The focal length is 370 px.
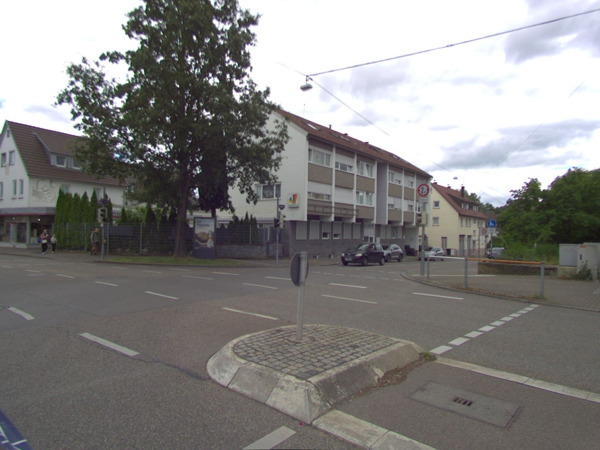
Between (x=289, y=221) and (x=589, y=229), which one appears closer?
(x=589, y=229)

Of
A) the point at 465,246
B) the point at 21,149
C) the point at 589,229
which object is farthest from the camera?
the point at 465,246

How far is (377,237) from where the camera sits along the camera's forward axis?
43.1m

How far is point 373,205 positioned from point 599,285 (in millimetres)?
27372

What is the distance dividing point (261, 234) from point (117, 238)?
404 inches

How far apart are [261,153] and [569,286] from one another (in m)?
14.9

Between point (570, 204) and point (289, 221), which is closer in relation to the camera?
point (570, 204)

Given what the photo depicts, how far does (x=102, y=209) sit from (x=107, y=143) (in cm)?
380

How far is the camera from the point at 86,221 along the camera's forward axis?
26448 mm

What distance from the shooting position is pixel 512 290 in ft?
38.7

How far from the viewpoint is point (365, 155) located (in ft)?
122

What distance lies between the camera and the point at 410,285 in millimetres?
13810

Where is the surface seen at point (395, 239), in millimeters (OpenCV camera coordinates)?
(11850, 1709, 47114)

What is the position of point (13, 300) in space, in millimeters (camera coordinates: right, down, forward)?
(-6312, 1627, 8008)

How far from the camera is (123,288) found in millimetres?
10379

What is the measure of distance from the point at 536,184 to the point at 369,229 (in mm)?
19352

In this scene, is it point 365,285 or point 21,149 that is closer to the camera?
point 365,285

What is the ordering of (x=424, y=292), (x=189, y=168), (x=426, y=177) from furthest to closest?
(x=426, y=177) > (x=189, y=168) > (x=424, y=292)

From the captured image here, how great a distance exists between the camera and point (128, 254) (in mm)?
25852

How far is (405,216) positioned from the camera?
4584 centimetres

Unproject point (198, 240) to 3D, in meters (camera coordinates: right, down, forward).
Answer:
(-6.17, 0.95, 22.45)

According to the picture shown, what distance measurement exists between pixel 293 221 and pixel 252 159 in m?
10.2

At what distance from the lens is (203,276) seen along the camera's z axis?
14.8 metres
